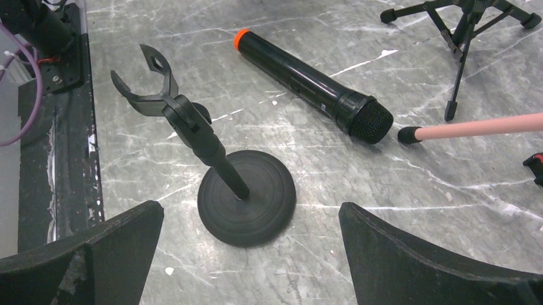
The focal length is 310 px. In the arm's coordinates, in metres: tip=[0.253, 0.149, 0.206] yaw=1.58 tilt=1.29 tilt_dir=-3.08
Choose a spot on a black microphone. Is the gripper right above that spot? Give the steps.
Black microphone: at (360, 116)
Going straight down, the gripper lands at: (290, 262)
Gap right in the image: about 0.085 m
Gap up in the image: about 0.144 m
Image right, in the arm's axes = (cos(yaw), sin(yaw)) = (cos(1.58), sin(1.58)) = (-0.009, 1.000)
Image up, in the arm's axes = (-sin(yaw), cos(yaw)) = (-1.000, -0.009)
Move = gap right * image right + gap up * image up = 0.085 * (-0.009, 1.000) + 0.144 * (-1.000, -0.009) = (-0.145, 0.084) m
Target = tip + move = (0.253, 0.149) + (-0.145, 0.084) = (0.108, 0.233) m
Distance to move = sqrt((-0.145)^2 + 0.084^2) = 0.168 m
Lined up (within 0.02 m)? 0.168 >= 0.02, so no
